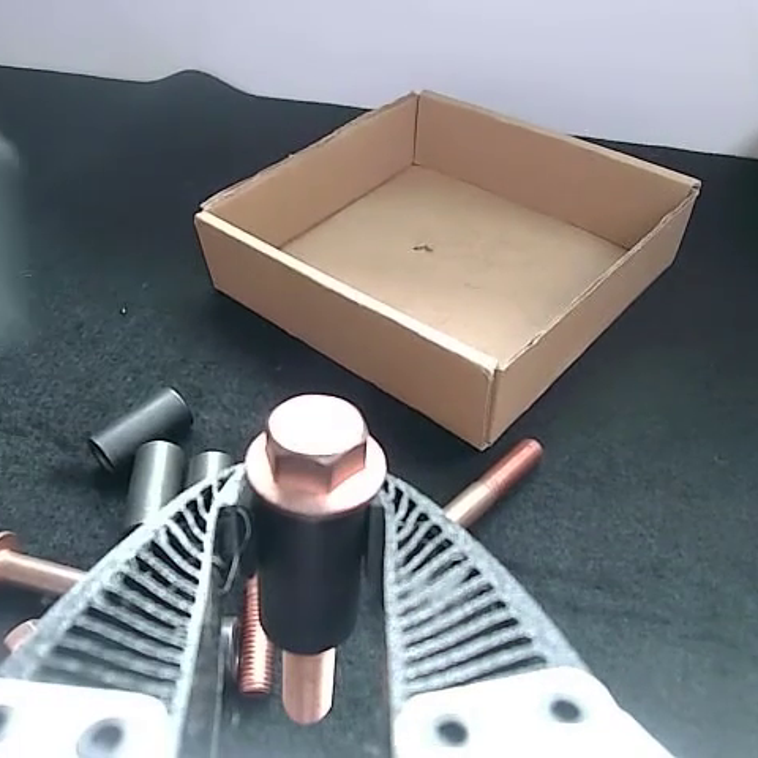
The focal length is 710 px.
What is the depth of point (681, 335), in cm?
30.0
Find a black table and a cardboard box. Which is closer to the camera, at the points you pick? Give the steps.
Black table: pixel (711, 523), depth: about 23.4 cm
Cardboard box: pixel (348, 324), depth: about 26.9 cm
Compare the depths: 23.4 < 26.9
Answer: black table
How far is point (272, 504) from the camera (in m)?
0.113
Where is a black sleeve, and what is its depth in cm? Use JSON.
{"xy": [308, 577], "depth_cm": 12.2}
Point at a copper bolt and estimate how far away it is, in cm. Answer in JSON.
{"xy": [308, 444], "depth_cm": 11.1}
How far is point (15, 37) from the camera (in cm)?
55.1
